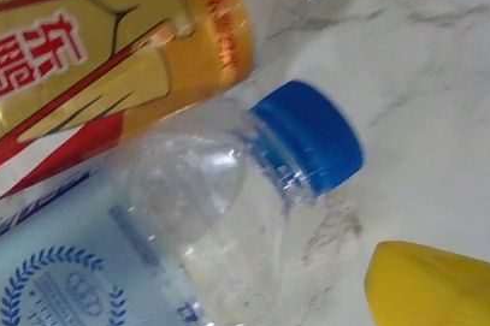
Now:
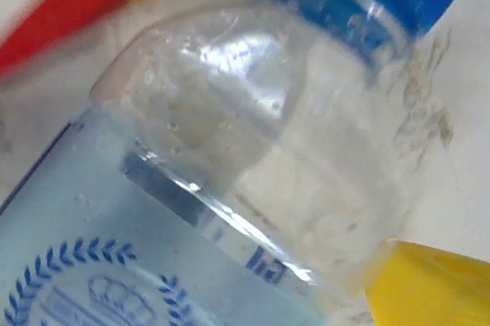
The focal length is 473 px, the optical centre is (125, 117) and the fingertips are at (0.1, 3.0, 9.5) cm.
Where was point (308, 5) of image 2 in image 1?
[256, 149]
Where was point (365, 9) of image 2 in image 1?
[289, 164]
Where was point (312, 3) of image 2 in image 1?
[259, 148]
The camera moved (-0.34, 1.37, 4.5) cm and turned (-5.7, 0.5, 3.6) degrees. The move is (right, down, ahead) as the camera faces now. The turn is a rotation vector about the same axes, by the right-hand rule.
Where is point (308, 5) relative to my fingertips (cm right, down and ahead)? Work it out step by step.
Match in image 1: (256, 149)
Lens distortion: small
With the camera's turn undone = (256, 149) rotated by (5.7, -0.5, -3.6) degrees = (252, 94)
Disparity in y = 94 - 5 = 89 px
Pixels from centre = 94 - 117 = -23 px
Depth = (focal length * move down - pixels from centre * move ahead) / disparity = (473 * 1.37 - (-23) * 4.5) / 89 = (648.01 - (-103.5)) / 89 = 751.51 / 89 = 8.4 cm
Right of the camera = (x - centre x) * depth / focal length = (308 - 125) * 8.4 / 473 = 3.2 cm
Down from the camera = (y - centre y) * depth / focal length = (5 - 117) * 8.4 / 473 = -2.0 cm
From the fingertips = (right, down, depth) - fingertips = (3.2, -2.0, 8.4) - (0.1, 3.0, 9.5) = (3.1, -5.0, -1.1) cm
Would closing now pinch that exact spot? no
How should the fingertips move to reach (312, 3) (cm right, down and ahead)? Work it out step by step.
Match in image 1: (259, 148)
Lens distortion: small
With the camera's turn undone = (259, 148) rotated by (5.7, -0.5, -3.6) degrees = (255, 93)
Disparity in y = 93 - 3 = 90 px
Pixels from centre = 93 - 117 = -24 px
Depth = (focal length * move down - pixels from centre * move ahead) / disparity = (473 * 1.37 - (-24) * 4.5) / 90 = (648.01 - (-108)) / 90 = 756.01 / 90 = 8.4 cm
Right of the camera = (x - centre x) * depth / focal length = (312 - 125) * 8.4 / 473 = 3.3 cm
Down from the camera = (y - centre y) * depth / focal length = (3 - 117) * 8.4 / 473 = -2.0 cm
From the fingertips = (right, down, depth) - fingertips = (3.3, -2.0, 8.4) - (0.1, 3.0, 9.5) = (3.2, -5.0, -1.1) cm
Would closing now pinch that exact spot? no
